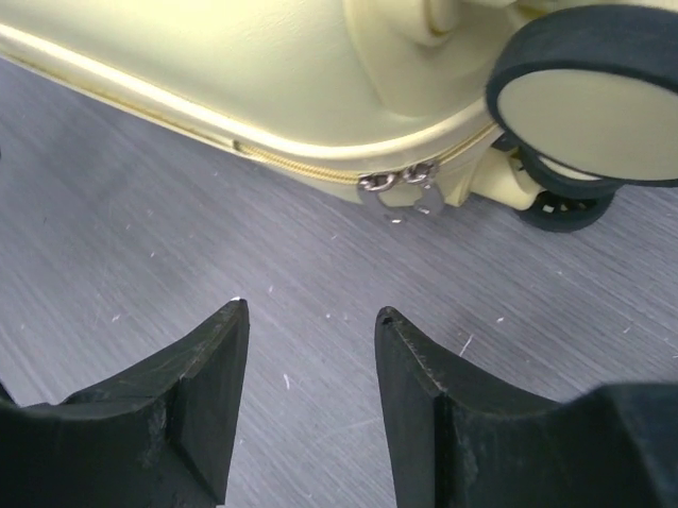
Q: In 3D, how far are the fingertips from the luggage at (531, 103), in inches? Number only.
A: 3.4
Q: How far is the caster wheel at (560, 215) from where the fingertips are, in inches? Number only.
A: 6.6
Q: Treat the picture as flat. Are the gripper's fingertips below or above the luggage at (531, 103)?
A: below
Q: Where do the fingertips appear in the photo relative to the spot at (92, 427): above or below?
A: above
